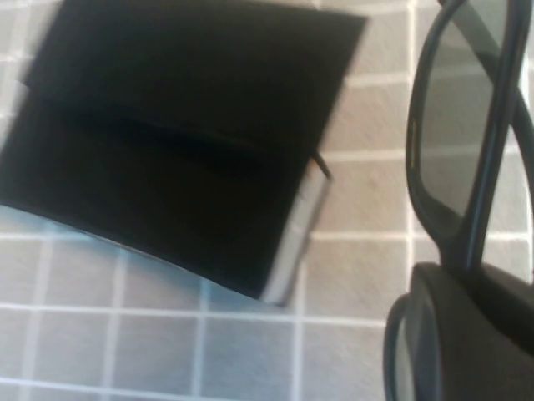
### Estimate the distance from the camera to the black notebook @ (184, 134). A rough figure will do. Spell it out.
Two hundred twenty-eight millimetres.

